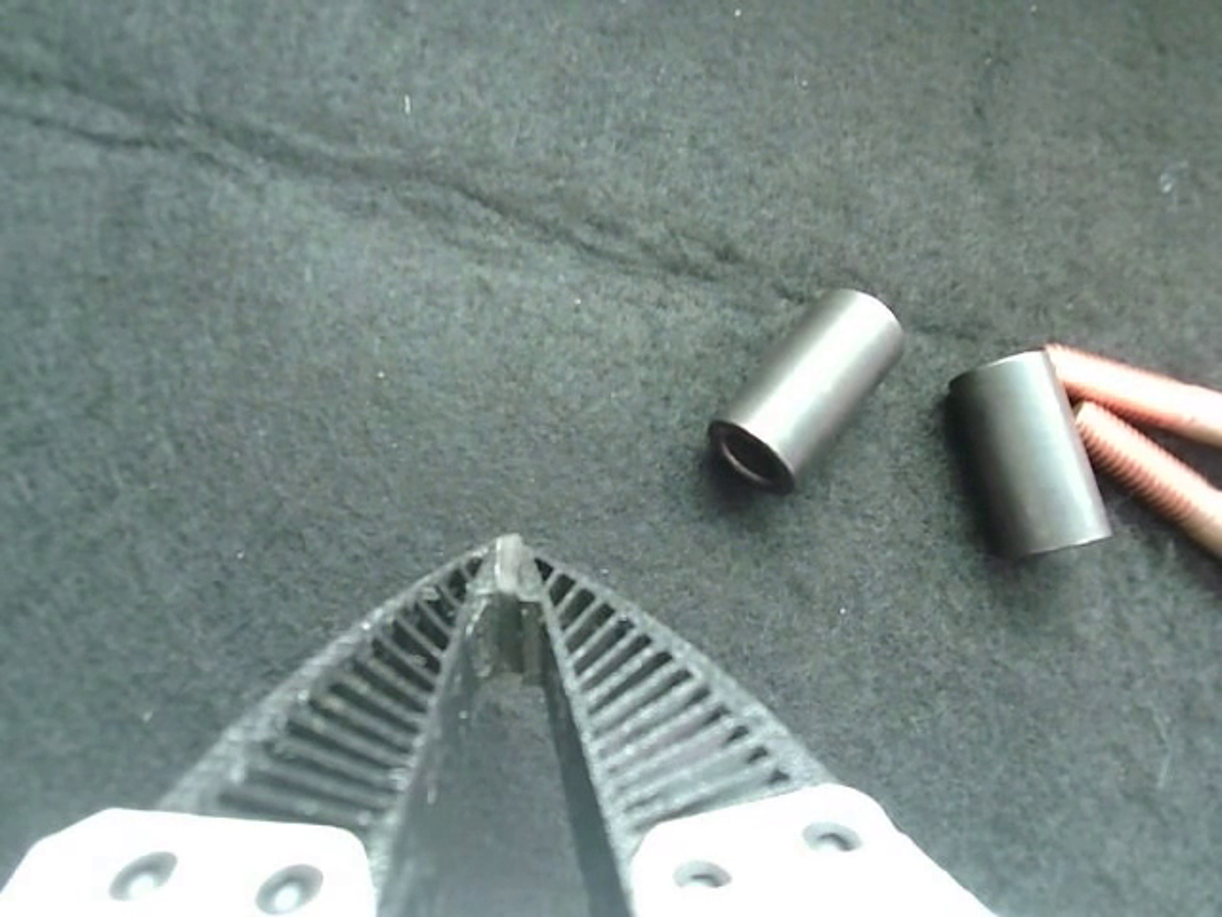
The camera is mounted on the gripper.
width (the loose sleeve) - 15 mm
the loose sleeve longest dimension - 35 mm
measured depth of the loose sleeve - 133 mm
